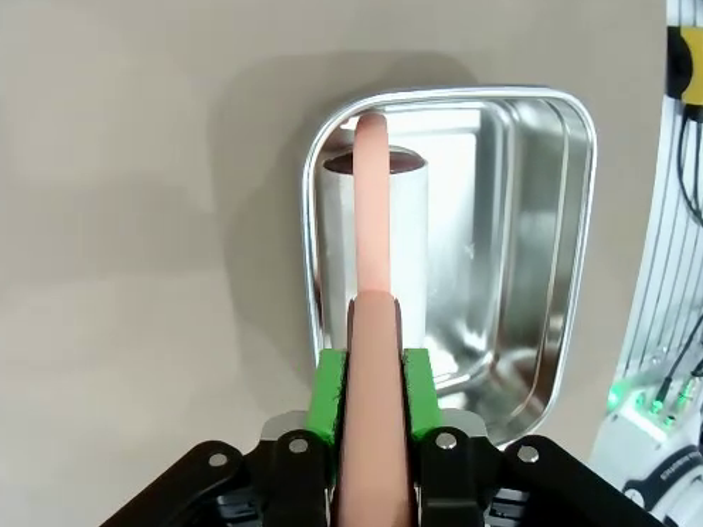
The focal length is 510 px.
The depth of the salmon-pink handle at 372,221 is 15.2 centimetres.
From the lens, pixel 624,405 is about 59.6 centimetres away.
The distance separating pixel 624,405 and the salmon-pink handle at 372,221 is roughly 60.1 centimetres.
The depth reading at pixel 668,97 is 45.2 centimetres.
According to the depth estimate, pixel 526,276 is 25.7 centimetres from the camera.
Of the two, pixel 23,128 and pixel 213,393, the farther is pixel 213,393.
